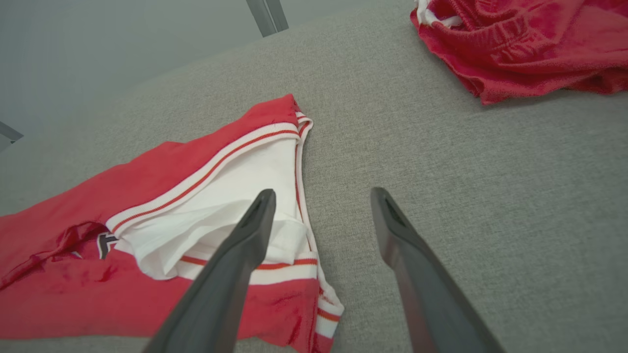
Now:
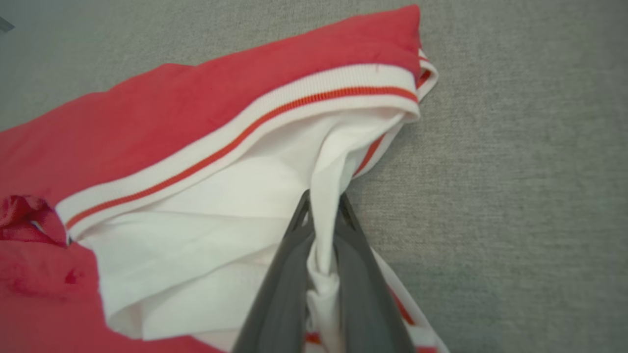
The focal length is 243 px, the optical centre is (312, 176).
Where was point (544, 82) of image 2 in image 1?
[365, 123]
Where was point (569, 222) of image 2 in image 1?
[376, 184]
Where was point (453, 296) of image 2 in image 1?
[325, 230]
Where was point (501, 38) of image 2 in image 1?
[345, 106]
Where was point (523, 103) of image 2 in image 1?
[355, 135]
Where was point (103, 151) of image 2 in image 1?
[129, 195]
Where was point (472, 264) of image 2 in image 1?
[333, 213]
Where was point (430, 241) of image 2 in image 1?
[313, 207]
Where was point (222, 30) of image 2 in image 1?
[200, 120]
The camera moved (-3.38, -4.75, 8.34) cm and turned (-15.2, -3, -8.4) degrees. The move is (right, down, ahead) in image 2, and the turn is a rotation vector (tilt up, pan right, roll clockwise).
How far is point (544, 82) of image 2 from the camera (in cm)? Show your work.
Same point in image 1: (365, 123)
Lens distortion: too large to triangulate
Estimated depth ≈ 9.7 cm
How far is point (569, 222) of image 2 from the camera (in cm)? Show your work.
Same point in image 1: (376, 184)
Lens distortion: too large to triangulate
Estimated depth ≈ 8.0 cm
